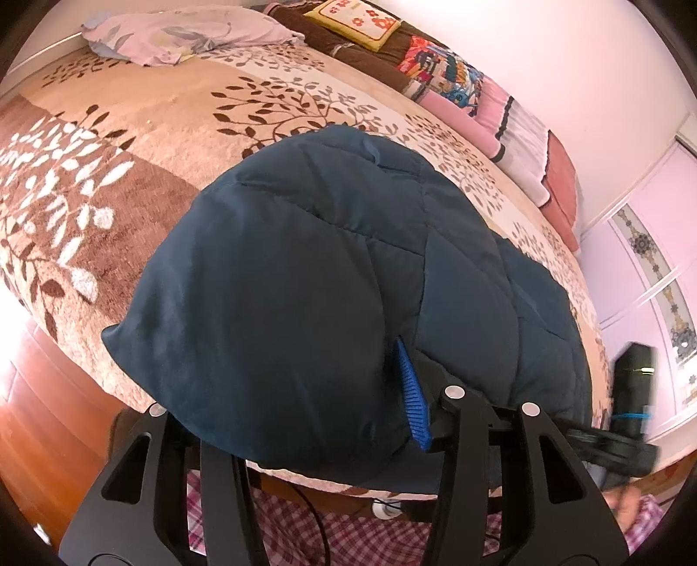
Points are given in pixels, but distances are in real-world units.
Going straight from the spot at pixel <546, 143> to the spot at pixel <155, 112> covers 165 centimetres.
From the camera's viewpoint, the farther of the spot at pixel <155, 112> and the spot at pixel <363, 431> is the spot at pixel <155, 112>.
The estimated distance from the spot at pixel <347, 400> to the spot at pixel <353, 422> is 1 centimetre.
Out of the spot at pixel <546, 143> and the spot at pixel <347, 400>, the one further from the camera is the spot at pixel <546, 143>.
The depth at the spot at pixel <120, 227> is 15 centimetres.
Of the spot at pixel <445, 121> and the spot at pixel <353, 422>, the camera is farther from the spot at pixel <445, 121>.
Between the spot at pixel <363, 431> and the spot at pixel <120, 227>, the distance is 21 centimetres.
